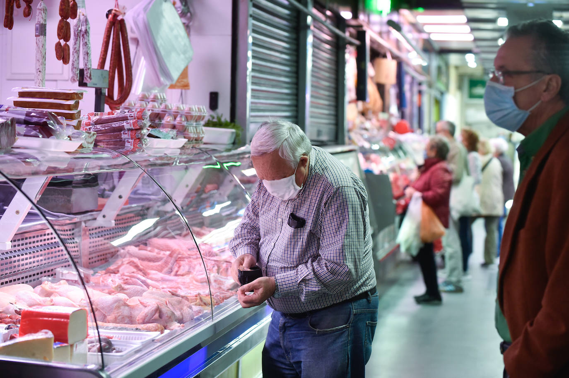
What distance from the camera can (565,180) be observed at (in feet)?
5.44

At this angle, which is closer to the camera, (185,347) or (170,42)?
(185,347)

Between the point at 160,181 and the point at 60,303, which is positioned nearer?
the point at 60,303

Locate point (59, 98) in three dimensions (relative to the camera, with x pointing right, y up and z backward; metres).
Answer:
(-0.97, 0.39, -2.53)

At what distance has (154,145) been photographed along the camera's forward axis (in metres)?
3.10

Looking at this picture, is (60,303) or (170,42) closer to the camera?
(60,303)

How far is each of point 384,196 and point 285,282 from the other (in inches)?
177

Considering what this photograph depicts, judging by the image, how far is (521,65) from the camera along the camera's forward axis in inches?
76.5

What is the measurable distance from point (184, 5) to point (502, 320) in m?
3.38

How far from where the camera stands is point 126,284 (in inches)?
105

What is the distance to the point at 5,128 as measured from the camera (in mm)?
2137

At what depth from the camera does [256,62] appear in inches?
197

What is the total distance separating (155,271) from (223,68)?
2158 mm

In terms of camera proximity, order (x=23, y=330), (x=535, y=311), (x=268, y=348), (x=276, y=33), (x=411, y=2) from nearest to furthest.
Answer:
(x=535, y=311) → (x=23, y=330) → (x=268, y=348) → (x=276, y=33) → (x=411, y=2)

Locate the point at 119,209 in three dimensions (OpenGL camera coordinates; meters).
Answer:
(-0.81, -0.10, -2.86)

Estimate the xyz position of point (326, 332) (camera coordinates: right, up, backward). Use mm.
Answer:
(176, -598, -2430)

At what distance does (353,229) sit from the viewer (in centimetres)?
231

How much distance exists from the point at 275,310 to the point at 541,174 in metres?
1.36

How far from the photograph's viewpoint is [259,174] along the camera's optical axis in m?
2.38

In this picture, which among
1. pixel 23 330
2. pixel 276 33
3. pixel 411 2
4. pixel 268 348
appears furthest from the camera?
pixel 411 2

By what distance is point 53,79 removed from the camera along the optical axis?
13.9 ft

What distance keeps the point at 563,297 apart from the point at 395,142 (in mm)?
8233

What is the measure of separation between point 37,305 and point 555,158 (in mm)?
2057
